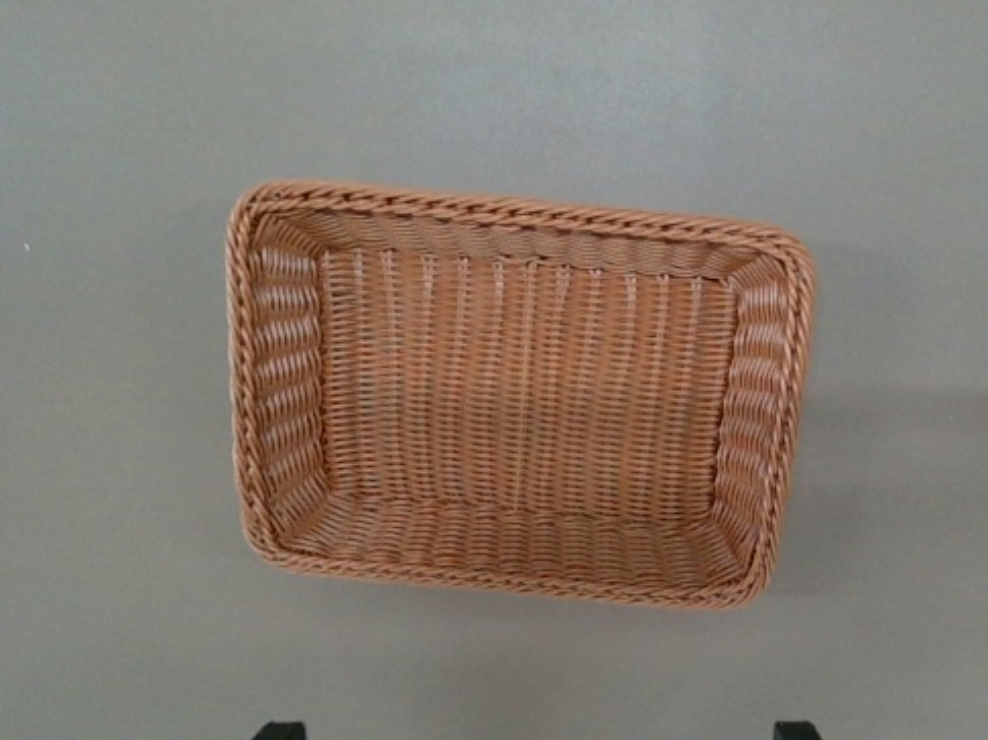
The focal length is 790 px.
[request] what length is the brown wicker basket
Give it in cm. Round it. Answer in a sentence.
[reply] The actual length of the brown wicker basket is close to 34 centimetres.
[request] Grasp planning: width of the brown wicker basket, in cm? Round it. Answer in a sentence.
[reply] The brown wicker basket is approximately 24 centimetres in width.
